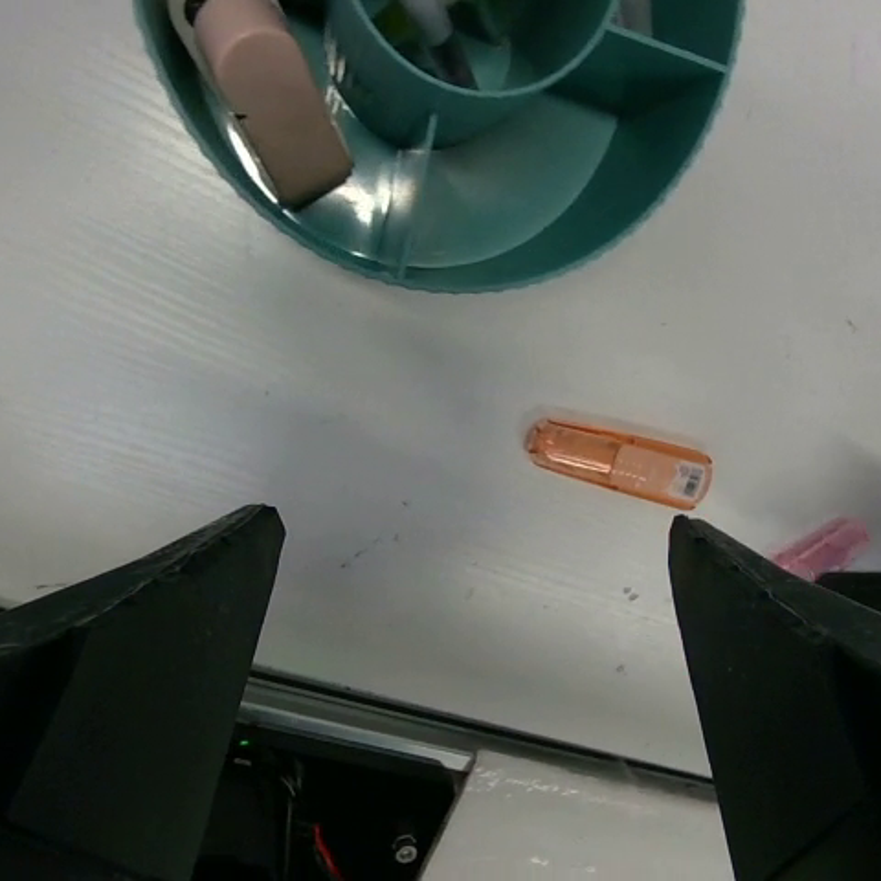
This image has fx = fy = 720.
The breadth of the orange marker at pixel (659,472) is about 2.4 cm.
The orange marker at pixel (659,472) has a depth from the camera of 31.2 cm.
